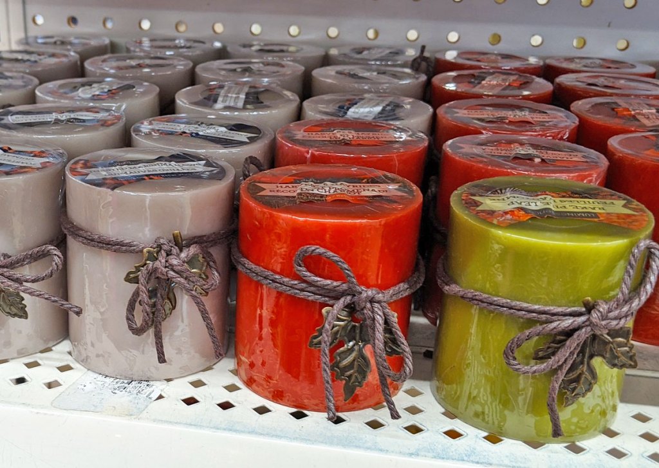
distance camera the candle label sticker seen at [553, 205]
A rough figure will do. about 17 in
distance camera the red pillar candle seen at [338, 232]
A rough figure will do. about 17 in
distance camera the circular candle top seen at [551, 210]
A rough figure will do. about 17 in
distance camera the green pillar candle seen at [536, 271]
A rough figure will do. about 16 in
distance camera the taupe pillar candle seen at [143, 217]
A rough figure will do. about 18 in
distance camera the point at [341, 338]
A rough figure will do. about 17 in
